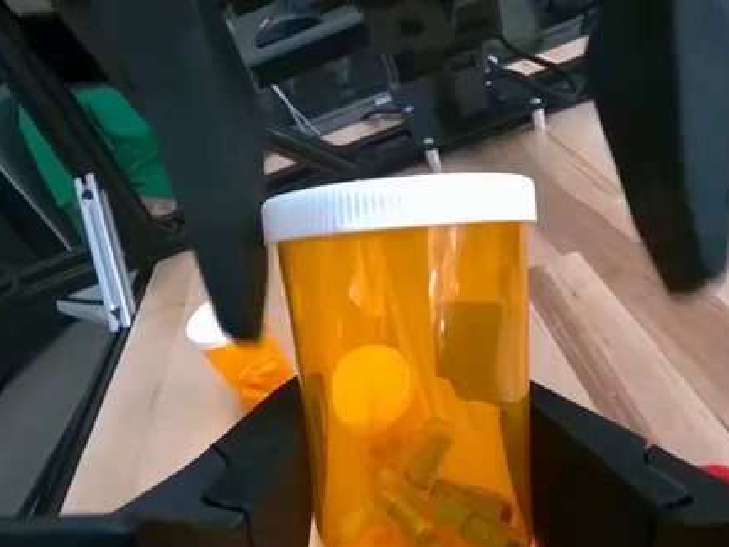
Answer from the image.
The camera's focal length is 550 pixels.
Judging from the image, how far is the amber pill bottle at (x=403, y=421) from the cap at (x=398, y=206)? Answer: 0.031 meters or so.
